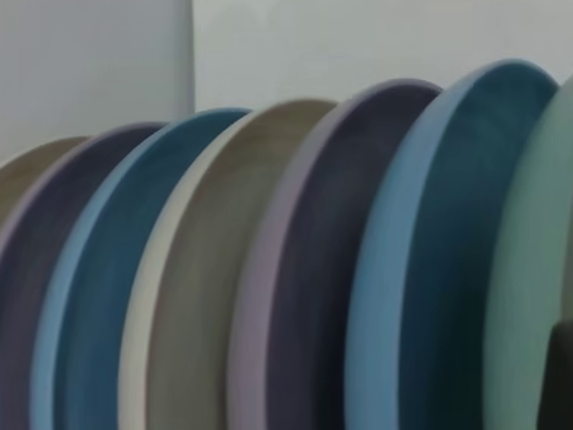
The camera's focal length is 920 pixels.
What's the front-to-back distance from the point at 413,91 to the point at 83,47, relative to the camera, in centimeters?
Answer:
~23.4cm
So how far away from us is the point at 174,46 in this picture, in centimeters?
Answer:
~53.9cm
Is the point at 519,79 nearer the camera than the point at 221,84, or is it the reverse?
Answer:
the point at 519,79
From the point at 221,84, how far is the point at 174,46, in centimeters?
Answer:
~5.7cm
Checking: how far is the point at 11,21 from my camera right now, in centimeters?
Answer:
~49.2cm
